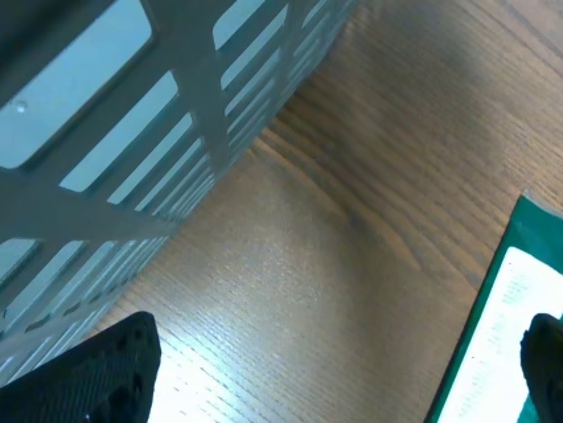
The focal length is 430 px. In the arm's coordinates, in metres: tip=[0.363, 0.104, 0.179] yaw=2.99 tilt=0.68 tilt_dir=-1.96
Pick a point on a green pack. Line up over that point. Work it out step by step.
Green pack: pixel (562, 275)
Spot straight below the gripper: (280, 296)
Gap right in the image ≈ 0.198 m
Gap up in the image ≈ 0.014 m
Image right, in the arm's axes = (cos(yaw), sin(yaw)) = (cos(2.99), sin(2.99)) = (-0.989, 0.151)
Image up, in the arm's axes = (-sin(yaw), cos(yaw)) = (-0.151, -0.989)
Move = gap right * image right + gap up * image up = 0.198 * (-0.989, 0.151) + 0.014 * (-0.151, -0.989) = (-0.198, 0.016) m
New position = tip + move = (0.363, 0.104) + (-0.198, 0.016) = (0.165, 0.120) m
Length of the move = sqrt((-0.198)^2 + 0.016^2) = 0.199 m
Already lined up (within 0.02 m)? 0.199 >= 0.02, so no
